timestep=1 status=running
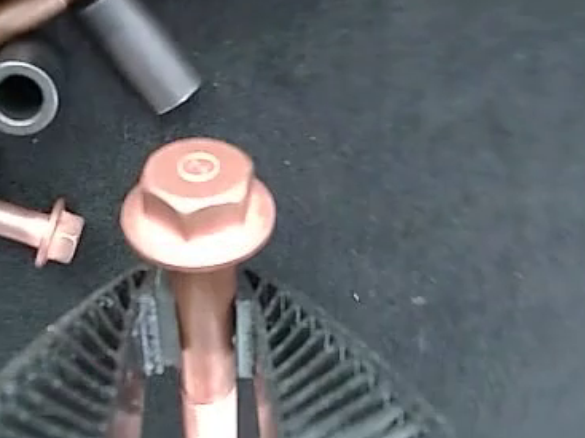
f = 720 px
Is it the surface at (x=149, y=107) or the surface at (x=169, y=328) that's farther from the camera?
The surface at (x=149, y=107)
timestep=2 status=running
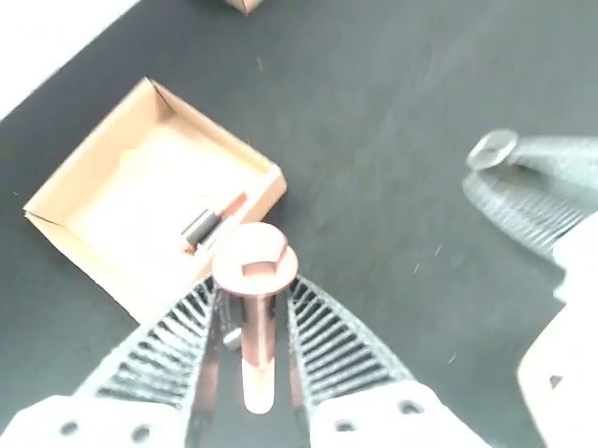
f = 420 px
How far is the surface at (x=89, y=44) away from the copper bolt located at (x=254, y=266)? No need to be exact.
50 cm
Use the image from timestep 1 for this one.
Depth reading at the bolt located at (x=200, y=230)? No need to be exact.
11 cm
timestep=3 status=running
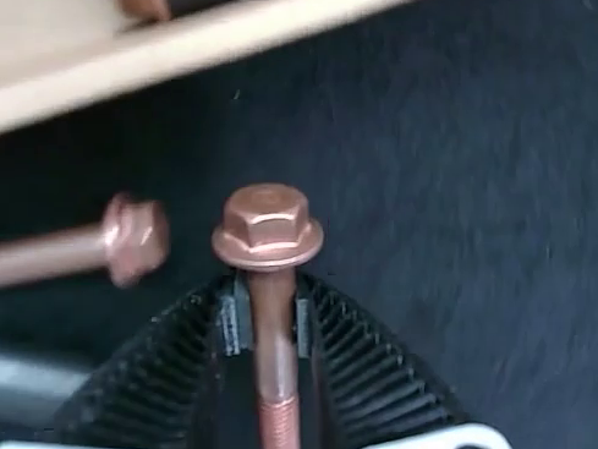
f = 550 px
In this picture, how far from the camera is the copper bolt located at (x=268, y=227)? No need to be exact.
11 cm
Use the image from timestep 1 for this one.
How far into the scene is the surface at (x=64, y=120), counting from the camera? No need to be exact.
21 cm
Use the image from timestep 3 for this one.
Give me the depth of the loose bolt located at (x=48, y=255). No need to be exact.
15 cm
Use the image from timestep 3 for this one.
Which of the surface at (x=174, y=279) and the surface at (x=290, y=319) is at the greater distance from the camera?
The surface at (x=174, y=279)
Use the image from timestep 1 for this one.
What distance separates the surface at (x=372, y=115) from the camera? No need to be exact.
22 cm
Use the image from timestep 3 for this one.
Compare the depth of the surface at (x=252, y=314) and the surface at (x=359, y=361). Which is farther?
The surface at (x=252, y=314)
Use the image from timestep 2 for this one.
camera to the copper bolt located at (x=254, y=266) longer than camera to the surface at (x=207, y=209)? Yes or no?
No
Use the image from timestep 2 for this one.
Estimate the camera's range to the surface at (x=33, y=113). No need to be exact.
48 cm
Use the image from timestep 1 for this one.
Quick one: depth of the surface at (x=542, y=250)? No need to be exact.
24 cm
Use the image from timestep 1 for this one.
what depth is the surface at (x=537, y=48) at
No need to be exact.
22 cm
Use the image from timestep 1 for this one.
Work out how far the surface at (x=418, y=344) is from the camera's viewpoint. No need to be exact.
25 cm
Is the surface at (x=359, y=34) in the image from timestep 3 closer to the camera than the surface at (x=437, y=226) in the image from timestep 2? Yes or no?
Yes
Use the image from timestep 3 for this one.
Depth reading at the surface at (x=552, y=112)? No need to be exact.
15 cm
